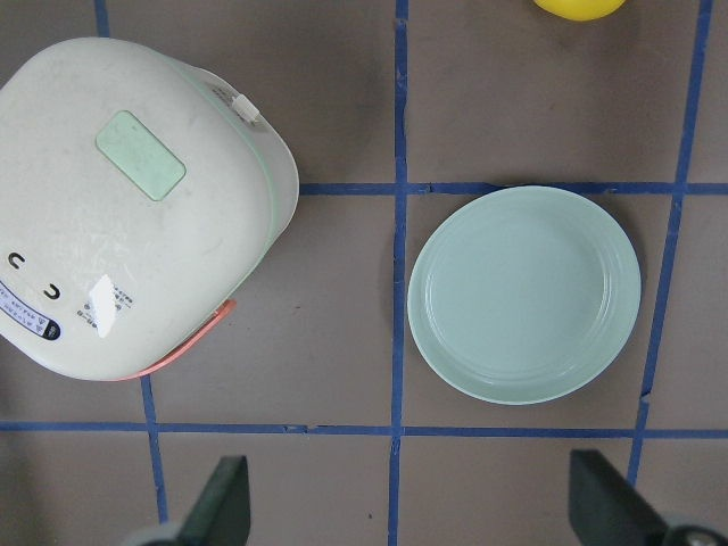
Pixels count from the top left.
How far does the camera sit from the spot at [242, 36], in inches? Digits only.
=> 16.7
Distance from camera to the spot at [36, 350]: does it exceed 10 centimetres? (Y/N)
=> Y
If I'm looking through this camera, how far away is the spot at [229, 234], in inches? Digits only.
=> 11.2
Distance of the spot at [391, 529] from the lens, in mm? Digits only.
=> 555
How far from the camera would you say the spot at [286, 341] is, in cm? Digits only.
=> 49.9
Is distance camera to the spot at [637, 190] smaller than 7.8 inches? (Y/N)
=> N
